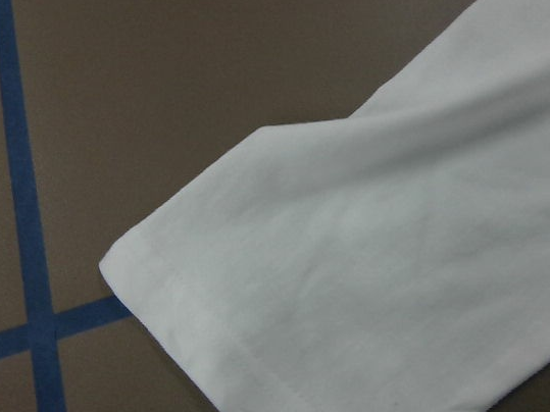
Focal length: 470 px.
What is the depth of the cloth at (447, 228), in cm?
18.1
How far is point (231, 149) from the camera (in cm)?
19.7
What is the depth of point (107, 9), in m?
0.230
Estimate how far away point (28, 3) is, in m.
0.234
